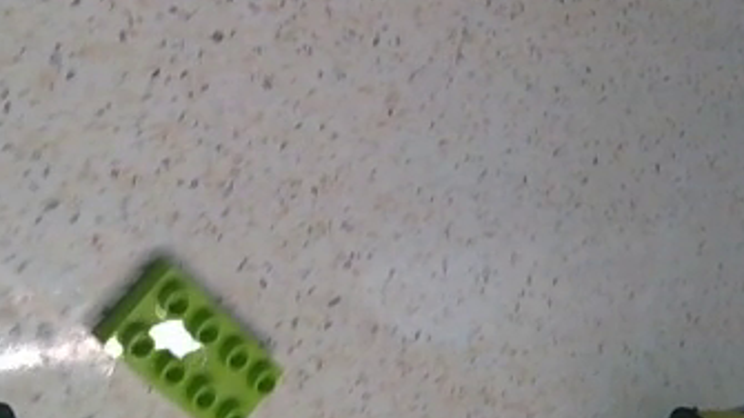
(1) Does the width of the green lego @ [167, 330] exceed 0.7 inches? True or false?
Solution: true
